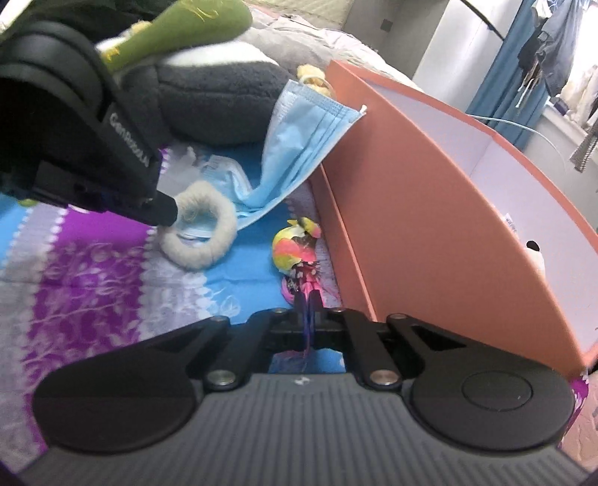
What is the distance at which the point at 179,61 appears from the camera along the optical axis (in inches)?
8.21

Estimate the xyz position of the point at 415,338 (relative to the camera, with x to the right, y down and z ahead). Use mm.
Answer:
(32, 31, 72)

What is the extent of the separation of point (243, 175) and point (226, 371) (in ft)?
0.660

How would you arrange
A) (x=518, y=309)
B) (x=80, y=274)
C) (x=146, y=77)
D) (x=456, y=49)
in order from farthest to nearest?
(x=456, y=49) → (x=146, y=77) → (x=80, y=274) → (x=518, y=309)

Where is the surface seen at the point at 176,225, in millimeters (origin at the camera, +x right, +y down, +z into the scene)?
(-88, -4, 177)

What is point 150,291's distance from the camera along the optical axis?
14.6 centimetres

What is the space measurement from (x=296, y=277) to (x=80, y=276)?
0.139 meters

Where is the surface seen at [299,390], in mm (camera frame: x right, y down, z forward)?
(-1, 34, 52)

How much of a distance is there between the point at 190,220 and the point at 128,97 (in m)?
0.148

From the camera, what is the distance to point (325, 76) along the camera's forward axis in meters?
0.288

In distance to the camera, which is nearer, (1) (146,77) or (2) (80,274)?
(2) (80,274)

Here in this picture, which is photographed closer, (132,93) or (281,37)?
(132,93)

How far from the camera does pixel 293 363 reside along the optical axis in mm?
131

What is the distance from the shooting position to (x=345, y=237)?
186mm

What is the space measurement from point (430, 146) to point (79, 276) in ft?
0.700

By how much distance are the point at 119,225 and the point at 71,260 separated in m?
0.047

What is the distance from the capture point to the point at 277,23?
80.3cm

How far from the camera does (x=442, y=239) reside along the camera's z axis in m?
0.105

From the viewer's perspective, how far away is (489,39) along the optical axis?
1392mm

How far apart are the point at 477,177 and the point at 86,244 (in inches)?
20.73

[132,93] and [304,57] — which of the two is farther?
[304,57]

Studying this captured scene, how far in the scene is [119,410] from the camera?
37mm

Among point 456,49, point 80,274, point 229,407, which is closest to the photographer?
point 229,407
